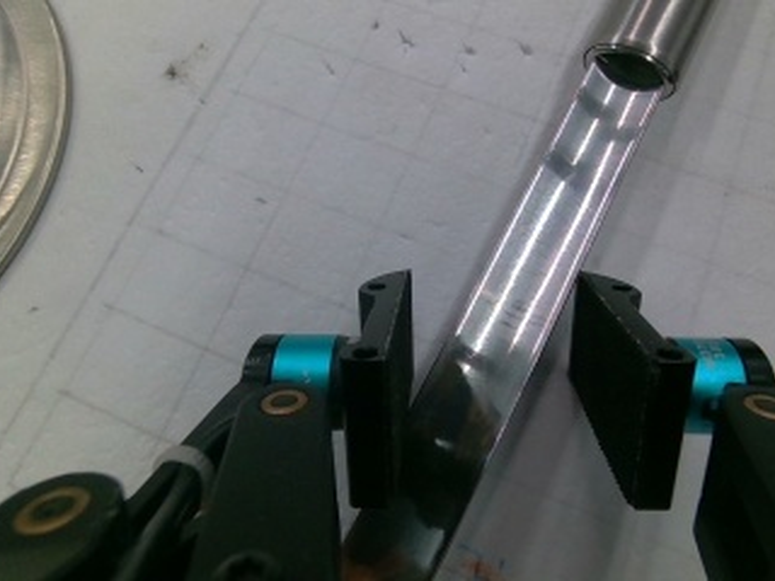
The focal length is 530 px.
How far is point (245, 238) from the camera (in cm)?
11.8
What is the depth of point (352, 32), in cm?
13.4
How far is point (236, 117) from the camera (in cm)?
12.7
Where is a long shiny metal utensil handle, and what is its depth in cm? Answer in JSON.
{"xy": [398, 538], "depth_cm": 8.3}
